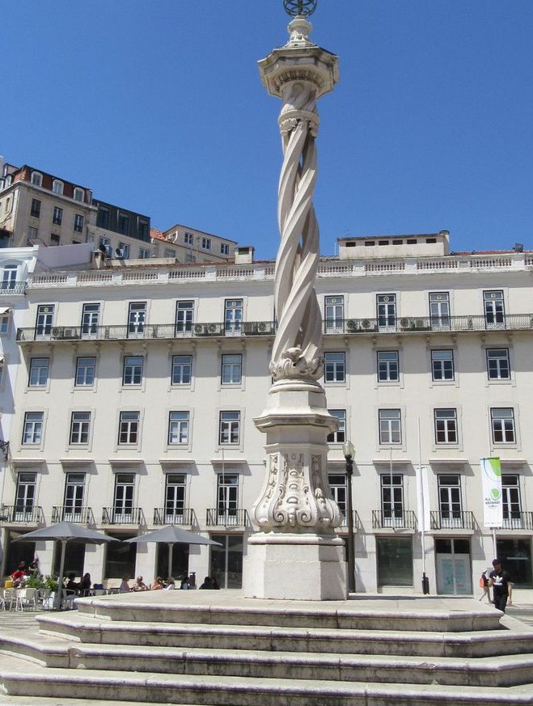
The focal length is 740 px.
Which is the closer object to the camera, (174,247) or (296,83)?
(296,83)

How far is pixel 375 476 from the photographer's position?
3254cm

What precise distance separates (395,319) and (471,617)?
2752cm

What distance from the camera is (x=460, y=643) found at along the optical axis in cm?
672

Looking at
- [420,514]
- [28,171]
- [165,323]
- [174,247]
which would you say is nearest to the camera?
[420,514]

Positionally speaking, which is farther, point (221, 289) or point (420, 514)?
point (221, 289)

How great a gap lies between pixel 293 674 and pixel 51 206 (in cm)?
5334

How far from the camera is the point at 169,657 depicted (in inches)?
265

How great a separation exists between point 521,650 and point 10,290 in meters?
35.6

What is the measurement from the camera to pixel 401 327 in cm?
3409

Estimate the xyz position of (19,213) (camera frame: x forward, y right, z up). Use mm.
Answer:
(52314, -17479, 9884)

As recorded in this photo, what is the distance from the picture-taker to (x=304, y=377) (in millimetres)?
10304

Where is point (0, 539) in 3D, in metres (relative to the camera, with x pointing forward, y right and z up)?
(34.21, -12.26, -8.61)

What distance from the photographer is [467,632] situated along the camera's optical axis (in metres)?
7.23

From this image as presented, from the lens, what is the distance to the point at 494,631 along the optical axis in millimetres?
7537

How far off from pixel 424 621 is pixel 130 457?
28585mm

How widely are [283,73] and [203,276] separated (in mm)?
25894

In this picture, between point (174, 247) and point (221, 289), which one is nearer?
point (221, 289)

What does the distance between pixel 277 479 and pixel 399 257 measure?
1114 inches

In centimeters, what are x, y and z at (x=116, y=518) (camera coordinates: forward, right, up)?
(3357, -676, -749)

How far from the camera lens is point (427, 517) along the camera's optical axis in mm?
28139

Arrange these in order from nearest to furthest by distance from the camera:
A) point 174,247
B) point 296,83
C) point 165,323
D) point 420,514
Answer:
point 296,83, point 420,514, point 165,323, point 174,247

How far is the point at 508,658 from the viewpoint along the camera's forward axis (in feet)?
22.5
